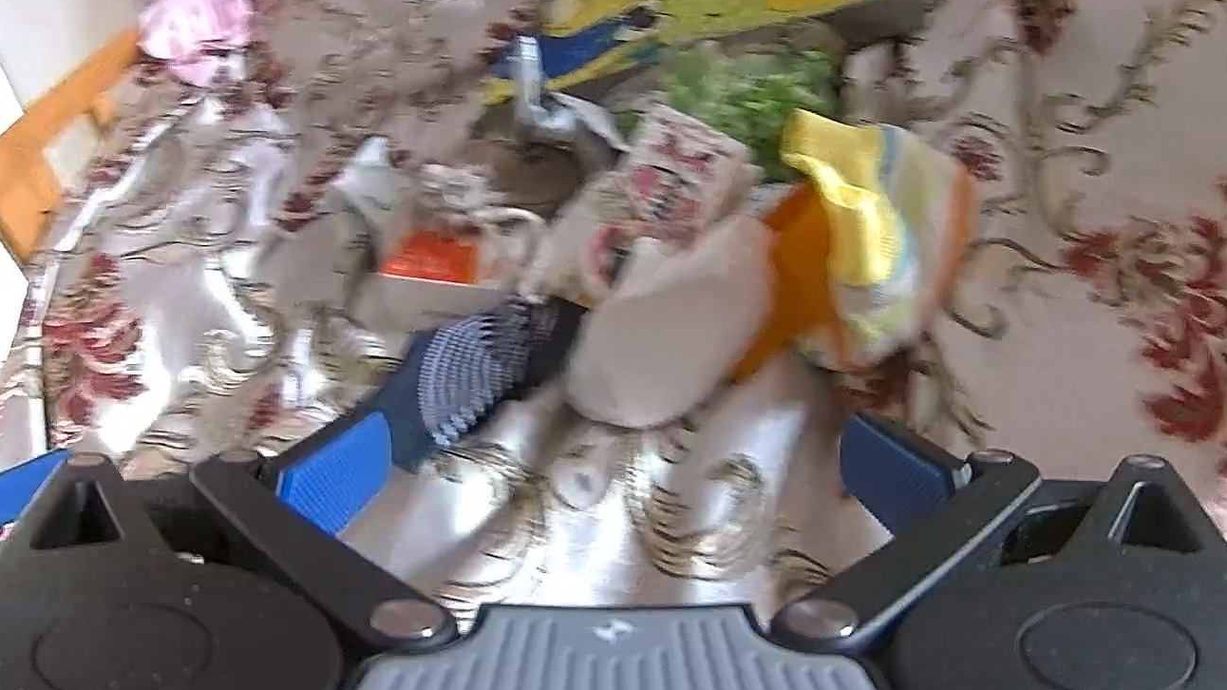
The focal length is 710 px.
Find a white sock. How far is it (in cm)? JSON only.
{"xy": [670, 335], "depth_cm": 29.4}
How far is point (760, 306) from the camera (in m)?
0.286
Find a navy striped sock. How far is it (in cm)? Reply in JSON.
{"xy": [480, 359], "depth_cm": 33.0}
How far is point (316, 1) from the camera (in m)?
0.806
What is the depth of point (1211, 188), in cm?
25.0
